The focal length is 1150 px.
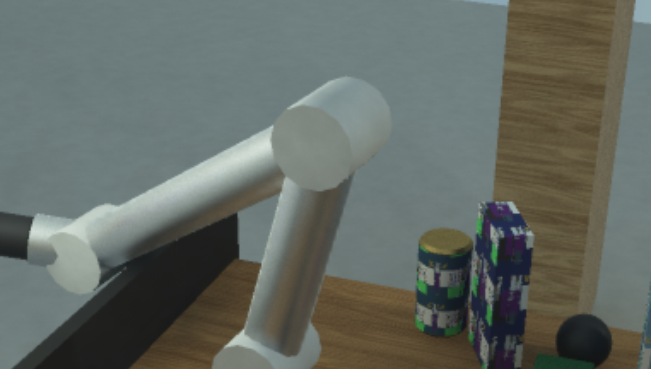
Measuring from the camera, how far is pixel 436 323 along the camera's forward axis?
1.390 meters

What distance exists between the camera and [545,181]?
98.75 inches

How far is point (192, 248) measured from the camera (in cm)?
145.3

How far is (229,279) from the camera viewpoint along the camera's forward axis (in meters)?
1.536

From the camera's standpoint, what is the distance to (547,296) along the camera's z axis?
2614 millimetres

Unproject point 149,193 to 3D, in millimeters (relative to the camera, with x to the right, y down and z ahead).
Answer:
(-186, 11, 1245)

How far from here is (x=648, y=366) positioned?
113.3 cm

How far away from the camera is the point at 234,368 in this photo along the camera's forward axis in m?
1.141

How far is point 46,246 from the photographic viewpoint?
1.358 metres

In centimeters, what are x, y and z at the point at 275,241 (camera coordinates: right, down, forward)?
(-4.6, 5.4, 108.1)
